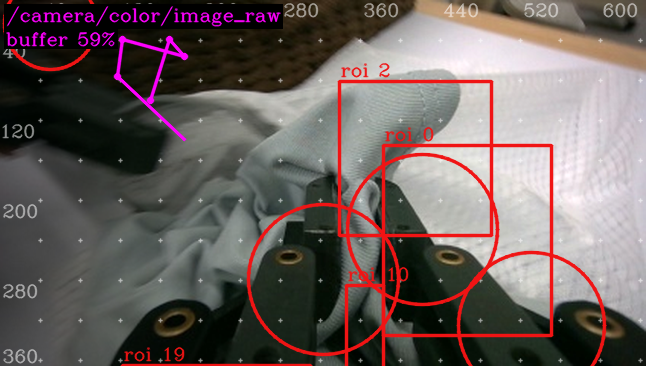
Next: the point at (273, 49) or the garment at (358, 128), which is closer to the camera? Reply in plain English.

The garment at (358, 128) is the nearer one.

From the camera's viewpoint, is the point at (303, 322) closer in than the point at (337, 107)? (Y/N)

Y

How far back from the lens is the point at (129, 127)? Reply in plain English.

About 9.4 centimeters from the camera.

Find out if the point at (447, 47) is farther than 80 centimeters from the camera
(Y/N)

N

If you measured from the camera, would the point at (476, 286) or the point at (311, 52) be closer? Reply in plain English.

The point at (476, 286) is in front.

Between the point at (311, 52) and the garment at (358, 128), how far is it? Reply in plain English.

Around 22.5 centimeters.

